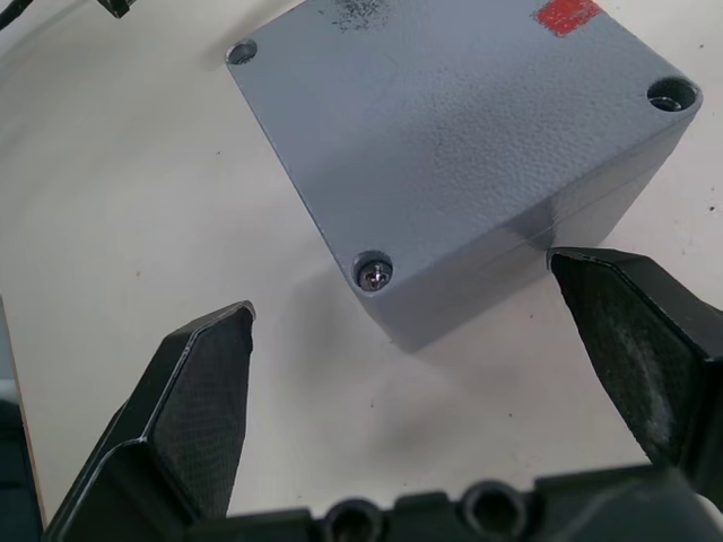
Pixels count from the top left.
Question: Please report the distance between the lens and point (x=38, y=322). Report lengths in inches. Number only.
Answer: 6.0

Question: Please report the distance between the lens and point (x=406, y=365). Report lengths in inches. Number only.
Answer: 4.9

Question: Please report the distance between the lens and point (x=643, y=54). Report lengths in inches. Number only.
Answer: 3.3

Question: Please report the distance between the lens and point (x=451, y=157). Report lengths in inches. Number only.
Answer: 3.3

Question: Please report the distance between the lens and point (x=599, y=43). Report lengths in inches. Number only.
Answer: 3.4

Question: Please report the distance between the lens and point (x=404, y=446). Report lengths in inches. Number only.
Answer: 4.6

